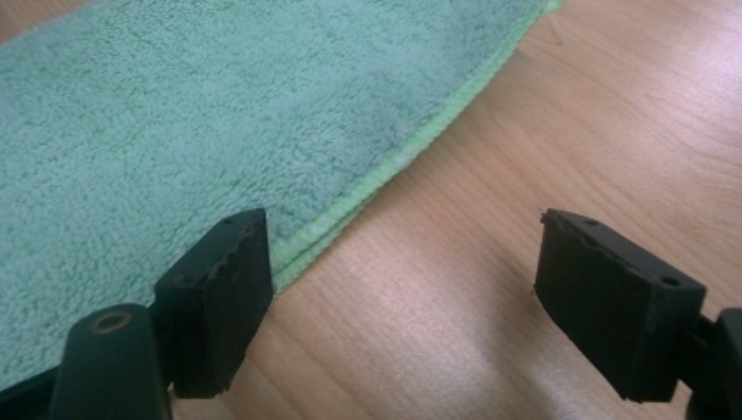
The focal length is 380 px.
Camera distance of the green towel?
125 mm

